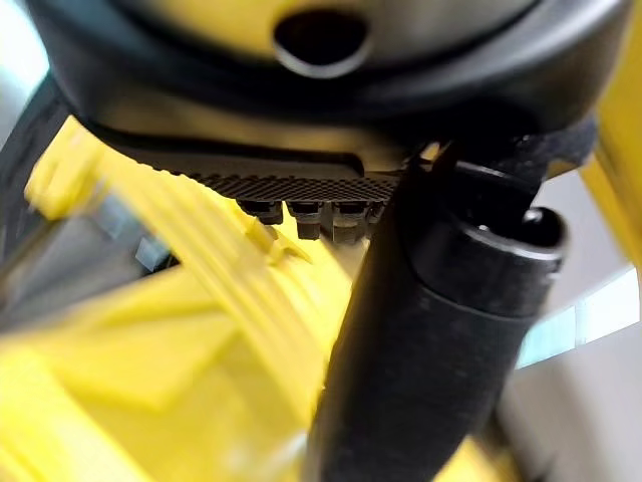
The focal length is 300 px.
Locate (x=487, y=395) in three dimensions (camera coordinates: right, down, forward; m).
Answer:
(0.033, 0.031, 0.066)

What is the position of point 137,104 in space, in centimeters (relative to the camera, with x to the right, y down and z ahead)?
(-3.4, -2.5, 5.2)

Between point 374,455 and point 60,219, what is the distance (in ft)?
0.866

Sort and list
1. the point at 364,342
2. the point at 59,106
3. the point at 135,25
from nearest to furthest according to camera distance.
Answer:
the point at 135,25, the point at 364,342, the point at 59,106

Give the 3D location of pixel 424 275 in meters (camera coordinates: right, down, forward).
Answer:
(0.018, 0.004, 0.060)

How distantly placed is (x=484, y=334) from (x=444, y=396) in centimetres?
1.7

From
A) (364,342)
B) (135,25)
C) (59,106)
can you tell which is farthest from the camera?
(59,106)

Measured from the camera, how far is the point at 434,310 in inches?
2.38

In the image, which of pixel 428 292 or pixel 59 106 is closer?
pixel 428 292

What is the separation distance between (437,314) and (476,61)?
0.044m

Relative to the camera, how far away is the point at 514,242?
56 millimetres

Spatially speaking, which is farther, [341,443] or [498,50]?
[341,443]

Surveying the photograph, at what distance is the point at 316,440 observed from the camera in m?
0.088

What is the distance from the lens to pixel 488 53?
0.152 feet

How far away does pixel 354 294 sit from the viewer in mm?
77

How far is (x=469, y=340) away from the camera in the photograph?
61 millimetres

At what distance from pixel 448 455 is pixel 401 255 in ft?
0.170

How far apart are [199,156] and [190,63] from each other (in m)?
0.018

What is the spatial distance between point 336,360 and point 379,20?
0.236 ft

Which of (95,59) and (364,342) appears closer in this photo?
(95,59)

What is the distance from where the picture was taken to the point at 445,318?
0.198ft

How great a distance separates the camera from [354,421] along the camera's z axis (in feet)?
0.247

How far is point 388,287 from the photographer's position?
0.066 meters
